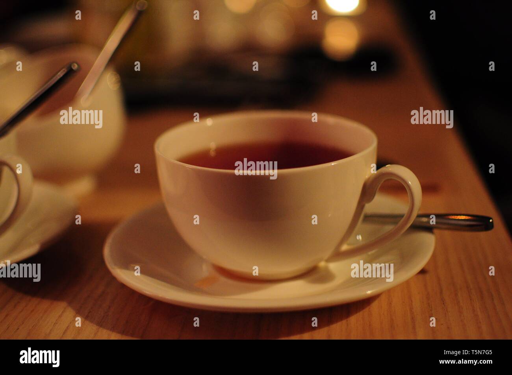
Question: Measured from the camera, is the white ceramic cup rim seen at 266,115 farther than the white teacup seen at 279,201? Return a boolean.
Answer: True

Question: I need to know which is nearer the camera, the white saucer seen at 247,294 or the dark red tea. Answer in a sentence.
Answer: Between the white saucer seen at 247,294 and the dark red tea, the one more in the foreground is the white saucer.

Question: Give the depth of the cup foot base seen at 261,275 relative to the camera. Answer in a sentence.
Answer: The distance from the camera to the cup foot base seen at 261,275 comes out to 319 mm.

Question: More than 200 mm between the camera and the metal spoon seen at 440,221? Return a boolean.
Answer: True

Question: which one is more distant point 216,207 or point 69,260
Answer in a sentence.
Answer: Seen from the camera, of point 216,207 and point 69,260 the further one is point 69,260.

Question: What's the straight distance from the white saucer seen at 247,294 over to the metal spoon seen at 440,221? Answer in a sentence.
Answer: In the real scene, the white saucer seen at 247,294 and the metal spoon seen at 440,221 are separated by 94 mm, point to point.

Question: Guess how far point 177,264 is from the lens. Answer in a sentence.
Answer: The scene depth at point 177,264 is 336 mm.

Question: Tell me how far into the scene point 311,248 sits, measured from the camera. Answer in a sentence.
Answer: Point 311,248 is at a depth of 309 mm.

